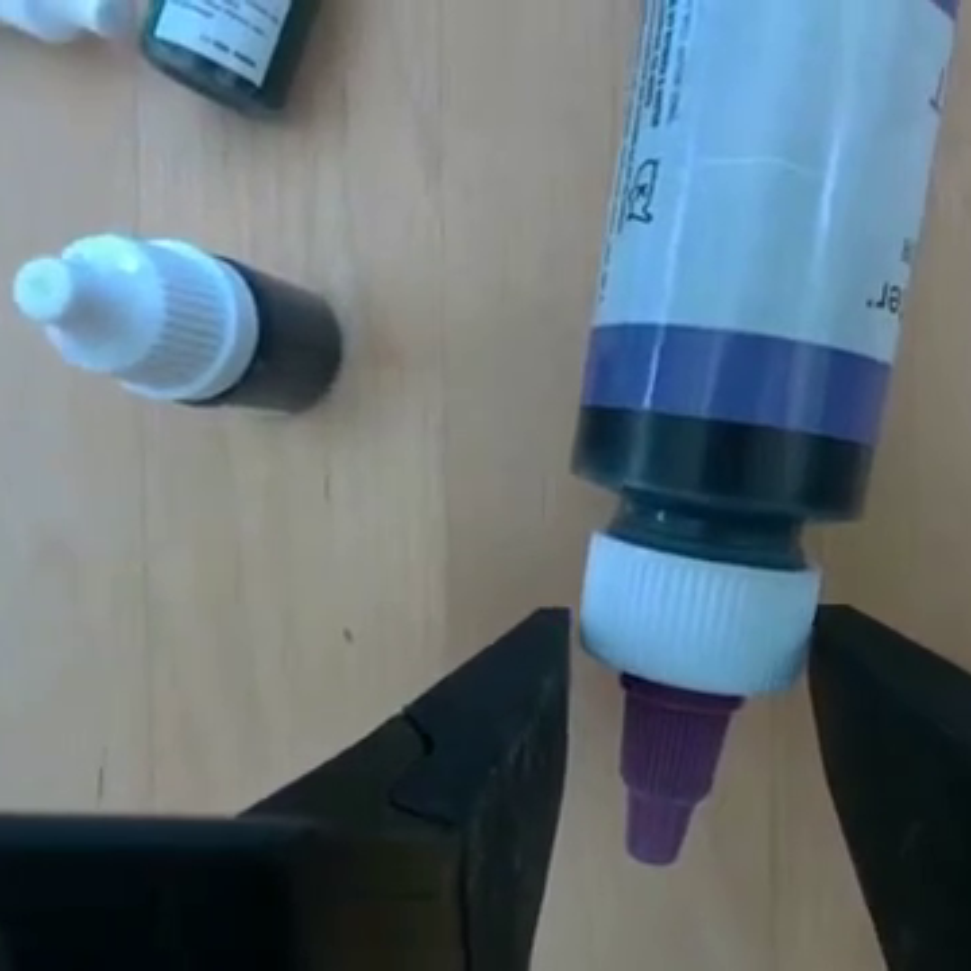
> Please report the distance between the fingertips and the purple-banded food coloring bottle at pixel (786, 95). I need it in cm. Format: JSON
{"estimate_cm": 6.4}
